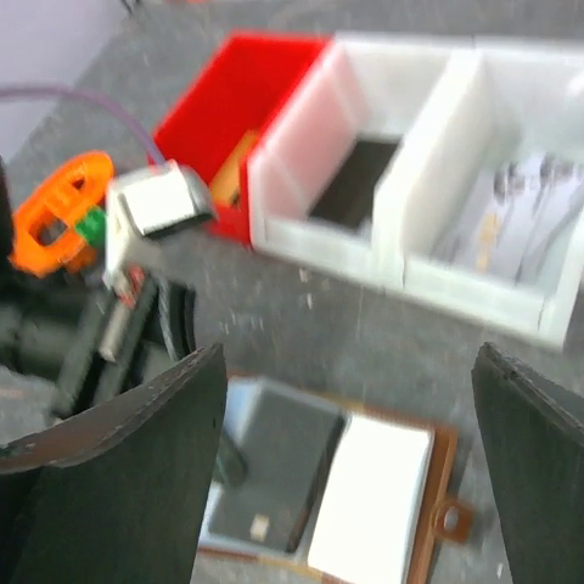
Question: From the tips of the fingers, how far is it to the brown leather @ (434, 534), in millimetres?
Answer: 189 mm away.

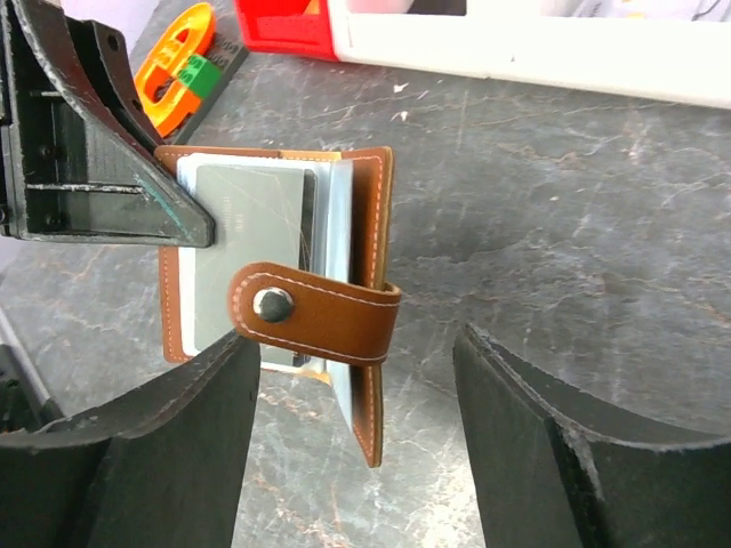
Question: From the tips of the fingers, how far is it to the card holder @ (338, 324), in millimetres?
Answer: 26 mm away.

